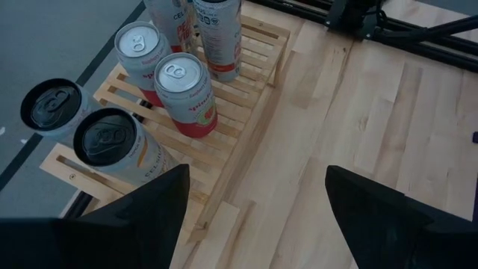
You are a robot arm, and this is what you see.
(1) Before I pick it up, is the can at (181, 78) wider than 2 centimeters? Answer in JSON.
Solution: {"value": true}
